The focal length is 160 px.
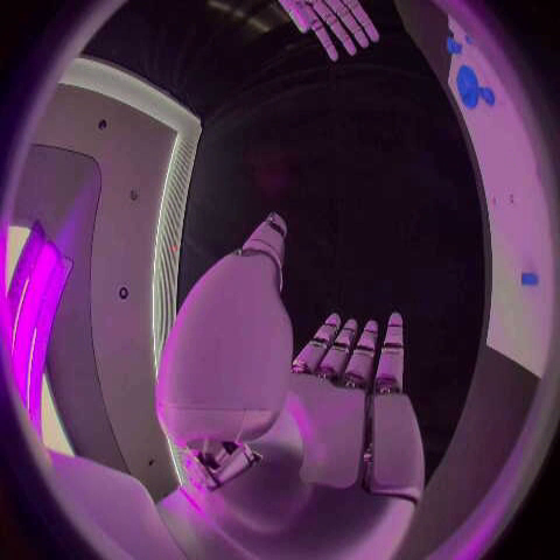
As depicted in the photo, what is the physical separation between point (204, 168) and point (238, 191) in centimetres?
57.1

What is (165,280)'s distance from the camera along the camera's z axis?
1122mm

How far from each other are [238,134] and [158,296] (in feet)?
3.936

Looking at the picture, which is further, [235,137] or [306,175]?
[235,137]

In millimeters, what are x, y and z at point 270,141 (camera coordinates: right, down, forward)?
(-74, -623, 759)

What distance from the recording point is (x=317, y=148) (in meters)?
0.608

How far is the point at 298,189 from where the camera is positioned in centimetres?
64.2

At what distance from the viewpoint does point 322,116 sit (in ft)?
1.973

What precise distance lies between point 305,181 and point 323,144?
6.74 inches

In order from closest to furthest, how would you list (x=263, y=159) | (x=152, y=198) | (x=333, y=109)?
1. (x=333, y=109)
2. (x=263, y=159)
3. (x=152, y=198)

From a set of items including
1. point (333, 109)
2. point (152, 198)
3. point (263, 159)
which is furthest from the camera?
point (152, 198)

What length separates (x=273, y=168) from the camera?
0.729m

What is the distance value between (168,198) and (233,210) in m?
0.832

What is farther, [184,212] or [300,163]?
[184,212]

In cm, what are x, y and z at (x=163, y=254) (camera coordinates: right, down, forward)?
(-101.6, -17.3, 111.6)

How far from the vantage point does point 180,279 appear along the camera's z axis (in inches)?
45.21

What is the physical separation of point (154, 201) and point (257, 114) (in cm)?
102.5

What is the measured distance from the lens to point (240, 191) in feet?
2.751

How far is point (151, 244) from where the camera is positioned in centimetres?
103.8

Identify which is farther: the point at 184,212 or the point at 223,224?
the point at 184,212

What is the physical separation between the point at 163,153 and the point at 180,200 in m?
0.444

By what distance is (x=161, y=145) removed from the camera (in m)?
1.028

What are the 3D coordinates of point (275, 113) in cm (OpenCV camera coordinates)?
(-4.5, -81.0, 75.9)
